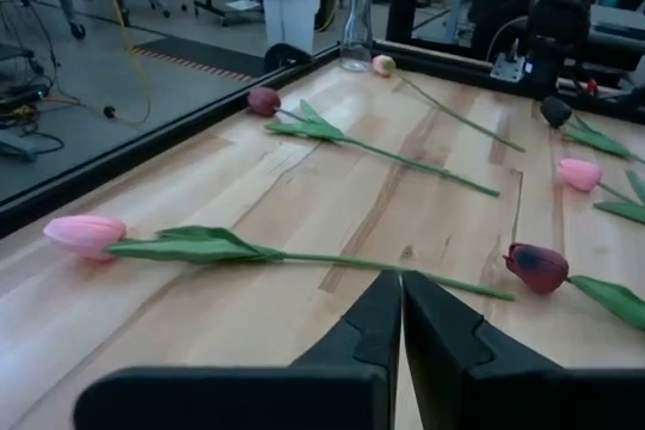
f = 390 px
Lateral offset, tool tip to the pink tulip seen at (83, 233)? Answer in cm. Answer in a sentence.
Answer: The arm's lateral step to align the jaws with the pink tulip seen at (83, 233) is 20.2 centimetres to the left.
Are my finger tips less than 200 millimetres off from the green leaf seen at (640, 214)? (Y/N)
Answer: N
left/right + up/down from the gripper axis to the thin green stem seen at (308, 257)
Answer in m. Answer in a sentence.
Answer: Aligning the claw with the thin green stem seen at (308, 257) in the gripper's own frame takes 0.055 metres to the left and 0.074 metres down.
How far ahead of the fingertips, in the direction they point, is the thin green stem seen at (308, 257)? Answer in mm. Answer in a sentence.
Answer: The gripper's remaining advance to be level with the thin green stem seen at (308, 257) is 173 millimetres.
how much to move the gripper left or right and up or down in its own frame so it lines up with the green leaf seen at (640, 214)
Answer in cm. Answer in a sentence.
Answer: The alignment correction needed for the green leaf seen at (640, 214) in the gripper's frame is 27.1 centimetres to the right and 7.5 centimetres down.
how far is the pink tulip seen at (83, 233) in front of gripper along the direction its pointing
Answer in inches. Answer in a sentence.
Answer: The fingertips would draw even with the pink tulip seen at (83, 233) after a forward move of 5.6 inches.
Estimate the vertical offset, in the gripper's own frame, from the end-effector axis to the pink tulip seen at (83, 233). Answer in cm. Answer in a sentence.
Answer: The gripper's vertical error to the pink tulip seen at (83, 233), expressed in its own frame, is 4.2 centimetres down.
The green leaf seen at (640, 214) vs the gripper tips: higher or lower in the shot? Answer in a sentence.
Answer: The green leaf seen at (640, 214) is higher in the shot.
